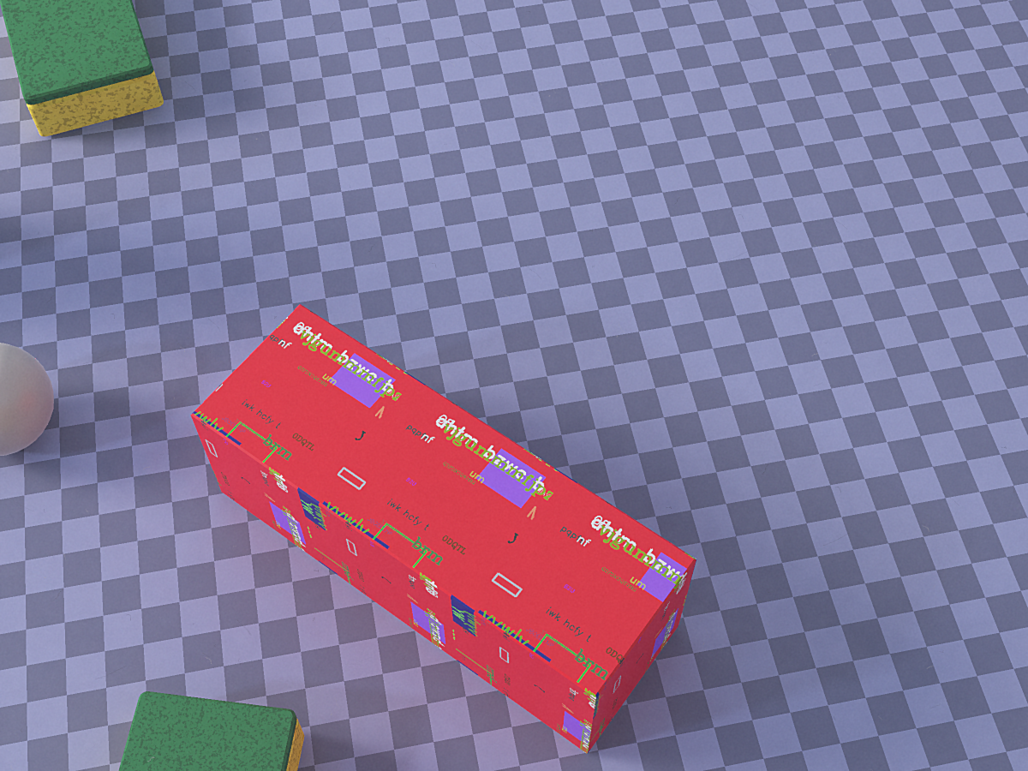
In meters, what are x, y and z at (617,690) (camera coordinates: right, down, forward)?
(0.038, 0.113, 0.506)

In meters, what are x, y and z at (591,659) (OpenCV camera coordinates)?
(0.027, 0.096, 0.479)

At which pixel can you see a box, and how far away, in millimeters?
[446, 523], 506 millimeters

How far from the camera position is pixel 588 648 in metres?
0.481

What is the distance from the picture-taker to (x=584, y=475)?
0.592m

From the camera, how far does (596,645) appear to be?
48.1 cm

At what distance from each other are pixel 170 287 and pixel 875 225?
0.338 metres

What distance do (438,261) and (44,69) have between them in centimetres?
22.0

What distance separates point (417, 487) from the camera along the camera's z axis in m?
0.514

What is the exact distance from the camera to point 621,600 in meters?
0.490

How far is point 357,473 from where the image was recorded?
0.517m

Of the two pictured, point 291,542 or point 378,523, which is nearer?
point 378,523

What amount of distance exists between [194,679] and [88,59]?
32.0cm

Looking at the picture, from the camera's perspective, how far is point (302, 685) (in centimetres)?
54.4

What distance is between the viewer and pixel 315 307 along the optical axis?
0.638 metres

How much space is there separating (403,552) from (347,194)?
23.6 cm

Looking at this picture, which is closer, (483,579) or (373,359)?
(483,579)

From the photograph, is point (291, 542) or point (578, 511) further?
point (291, 542)
